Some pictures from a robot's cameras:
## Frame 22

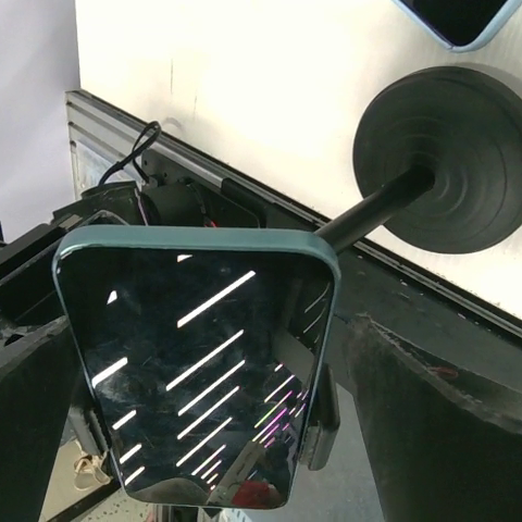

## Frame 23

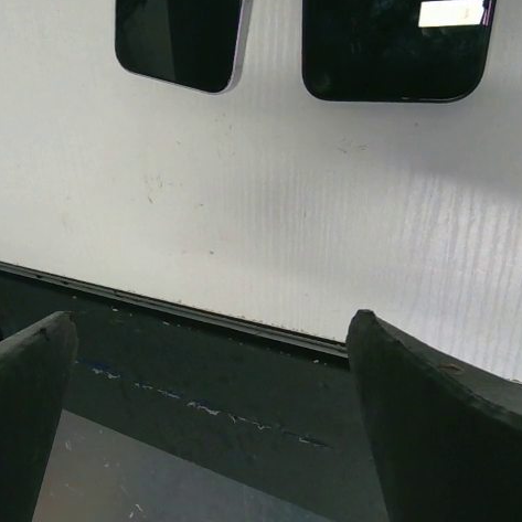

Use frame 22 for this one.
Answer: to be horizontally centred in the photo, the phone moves right.
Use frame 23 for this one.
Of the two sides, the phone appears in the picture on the right.
